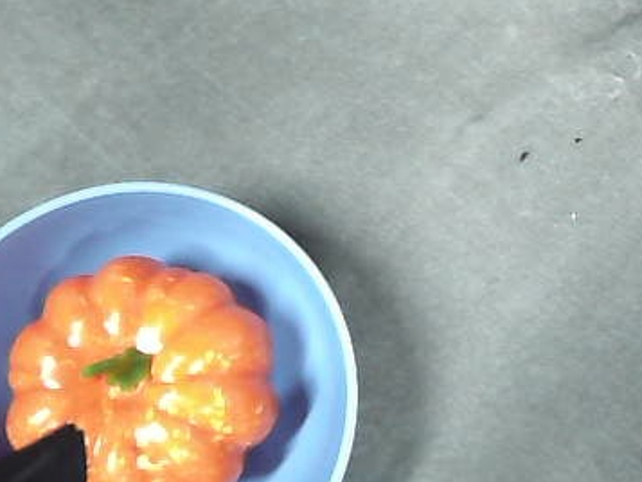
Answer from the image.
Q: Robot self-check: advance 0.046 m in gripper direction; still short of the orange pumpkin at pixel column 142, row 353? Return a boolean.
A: True
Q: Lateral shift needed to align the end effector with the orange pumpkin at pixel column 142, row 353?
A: 6.7 cm to the left.
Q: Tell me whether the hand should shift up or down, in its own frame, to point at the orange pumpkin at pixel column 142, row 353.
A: Down.
